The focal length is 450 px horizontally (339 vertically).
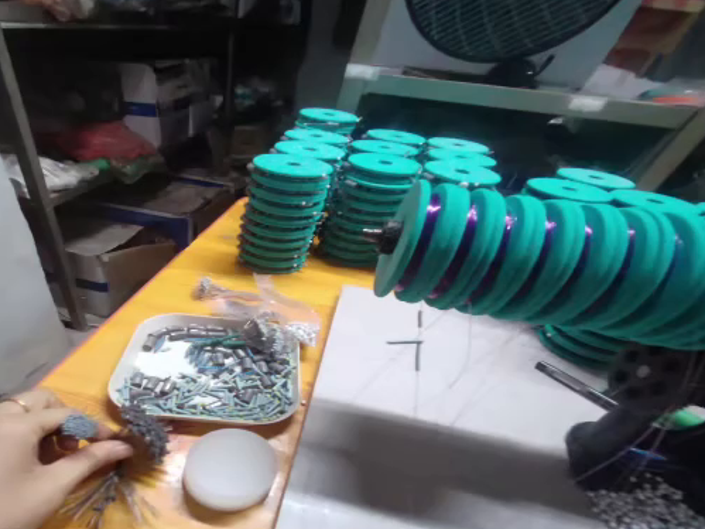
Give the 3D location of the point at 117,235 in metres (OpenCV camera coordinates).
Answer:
(-0.653, -0.116, 1.178)

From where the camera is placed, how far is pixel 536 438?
13.29 inches

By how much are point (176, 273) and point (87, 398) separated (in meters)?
0.22

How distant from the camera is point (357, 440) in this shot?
11.21 inches

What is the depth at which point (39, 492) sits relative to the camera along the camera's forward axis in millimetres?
163

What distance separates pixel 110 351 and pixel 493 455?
297 mm

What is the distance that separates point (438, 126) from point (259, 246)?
2.364ft

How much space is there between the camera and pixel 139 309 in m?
0.39

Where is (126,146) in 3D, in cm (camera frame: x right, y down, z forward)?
(-56.4, -39.0, 109.5)

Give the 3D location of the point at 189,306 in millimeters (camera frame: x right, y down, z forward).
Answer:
(-155, 52, 405)

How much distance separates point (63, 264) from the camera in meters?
0.97

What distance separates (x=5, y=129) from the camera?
75.7cm

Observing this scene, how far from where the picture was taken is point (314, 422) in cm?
29.1

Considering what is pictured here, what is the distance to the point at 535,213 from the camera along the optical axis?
30.2cm

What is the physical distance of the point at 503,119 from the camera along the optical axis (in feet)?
3.50
